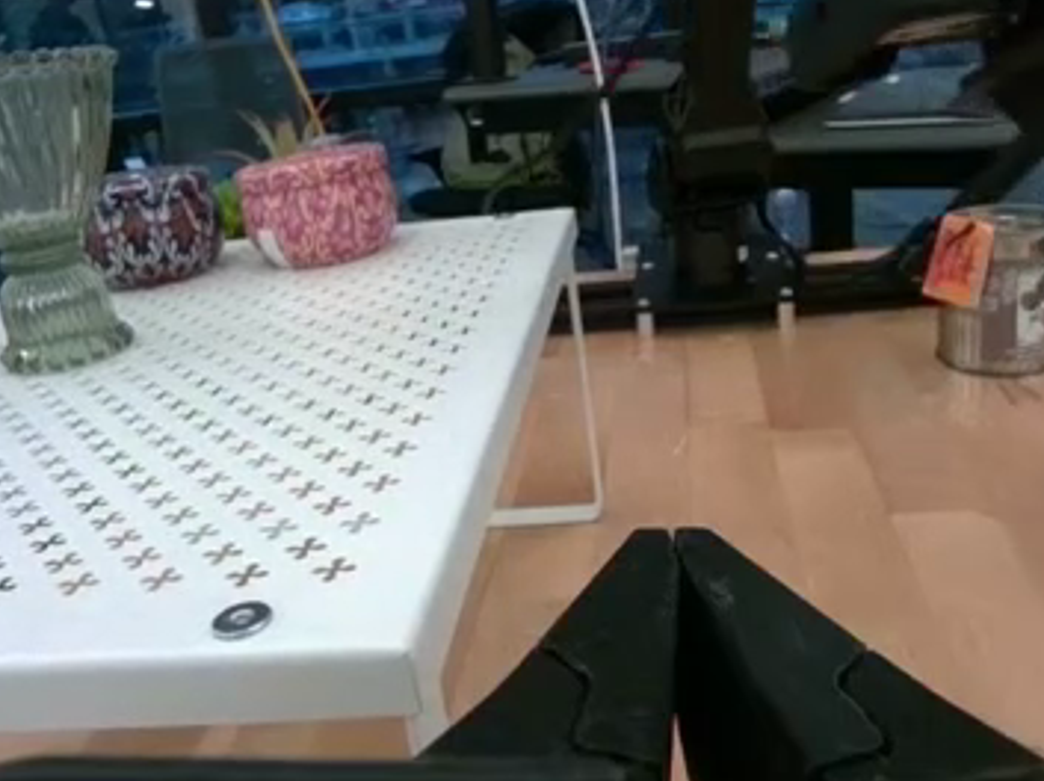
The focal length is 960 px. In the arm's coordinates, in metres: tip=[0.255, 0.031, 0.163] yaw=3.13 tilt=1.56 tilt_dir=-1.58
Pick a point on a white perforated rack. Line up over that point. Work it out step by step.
White perforated rack: at (128, 486)
Spot straight below the gripper: below the picture
Gap right in the picture ~ -0.118 m
Gap up in the picture ~ 0.105 m
Picture right, in the arm's axes = (cos(yaw), sin(yaw)) = (cos(3.13), sin(3.13)) = (-1.000, 0.012)
Picture up, in the arm's axes = (-sin(yaw), cos(yaw)) = (-0.012, -1.000)
Move = gap right * picture right + gap up * picture up = -0.118 * (-1.000, 0.012) + 0.105 * (-0.012, -1.000) = (0.117, -0.106) m
Goal = tip + move = (0.255, 0.031) + (0.117, -0.106) = (0.372, -0.075) m
Length of the move = sqrt(0.117**2 + (-0.106)**2) = 0.158 m
Lined up before moving (within 0.02 m)? 0.158 >= 0.02, so no
